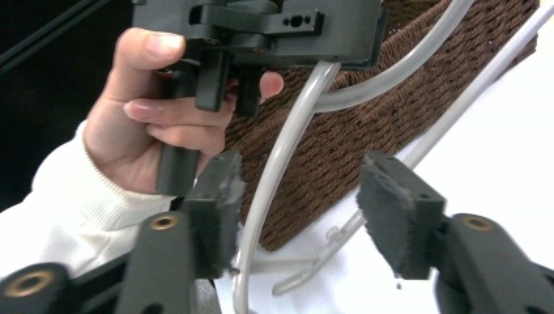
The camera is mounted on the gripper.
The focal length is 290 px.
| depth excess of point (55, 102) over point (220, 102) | 0.772 m |
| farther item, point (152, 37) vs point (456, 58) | Point (456, 58) |
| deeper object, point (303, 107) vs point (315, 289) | Point (315, 289) |
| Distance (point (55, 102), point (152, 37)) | 1.026 m |
